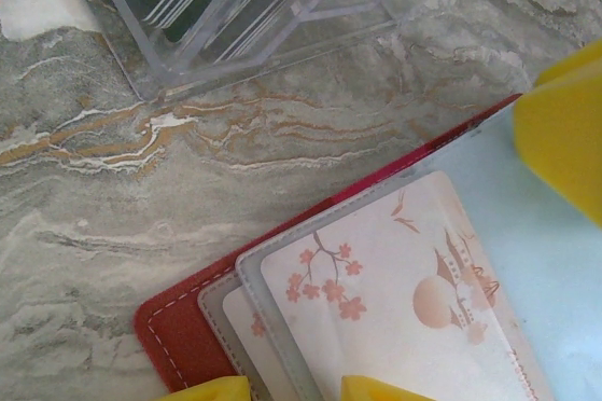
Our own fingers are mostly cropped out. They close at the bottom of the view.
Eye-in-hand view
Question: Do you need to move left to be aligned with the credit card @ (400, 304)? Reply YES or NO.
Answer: NO.

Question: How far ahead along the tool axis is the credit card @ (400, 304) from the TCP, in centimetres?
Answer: Estimated 1.8 cm.

